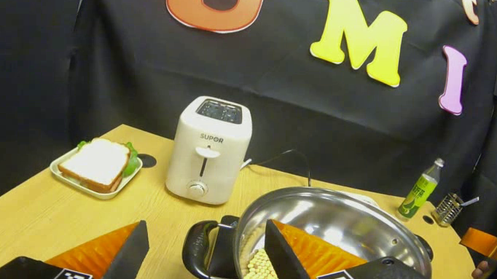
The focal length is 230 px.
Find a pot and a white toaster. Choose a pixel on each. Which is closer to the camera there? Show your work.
Pot: at (337, 216), depth ≈ 26.3 cm
White toaster: at (213, 127), depth ≈ 34.0 cm
Comparison: 26.3 < 34.0
Closer: pot
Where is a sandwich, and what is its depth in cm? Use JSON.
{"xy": [103, 162], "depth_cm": 34.9}
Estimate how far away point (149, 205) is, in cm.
33.3
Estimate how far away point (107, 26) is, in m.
0.566
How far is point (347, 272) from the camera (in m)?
0.067
